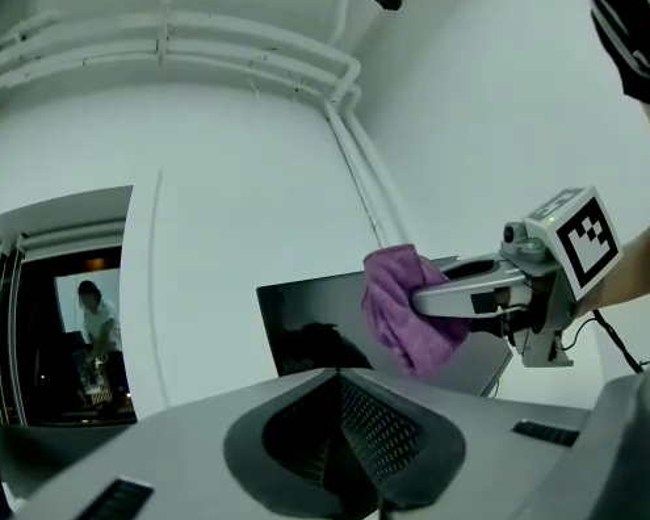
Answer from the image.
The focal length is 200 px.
Compute the depth of the point at <198, 175> in camera coordinates. Use cm. Roughly 75.0 centimeters from the viewpoint.
Compute the depth of the point at <474, 311> in camera coordinates. Use cm. Roughly 13.9 centimeters from the viewpoint.
Compute the depth of the point at <307, 250> in camera coordinates. Use cm. Roughly 83.1 centimeters from the viewpoint.
Compute the depth of the point at <302, 239> in camera coordinates. Use cm. Roughly 84.3 centimeters from the viewpoint.
